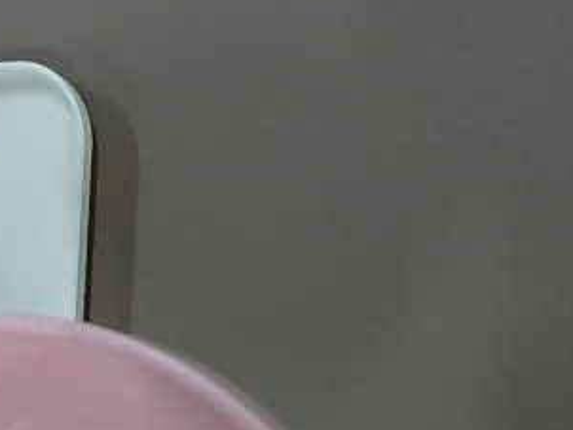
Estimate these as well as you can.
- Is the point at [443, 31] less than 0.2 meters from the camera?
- No
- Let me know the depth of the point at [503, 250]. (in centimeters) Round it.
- Approximately 29 centimeters
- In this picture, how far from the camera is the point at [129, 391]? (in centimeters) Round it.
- Approximately 20 centimeters
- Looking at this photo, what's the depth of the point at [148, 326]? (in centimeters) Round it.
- Approximately 35 centimeters
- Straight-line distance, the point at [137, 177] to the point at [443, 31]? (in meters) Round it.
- Approximately 0.13 meters
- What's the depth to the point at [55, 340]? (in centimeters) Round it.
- Approximately 20 centimeters
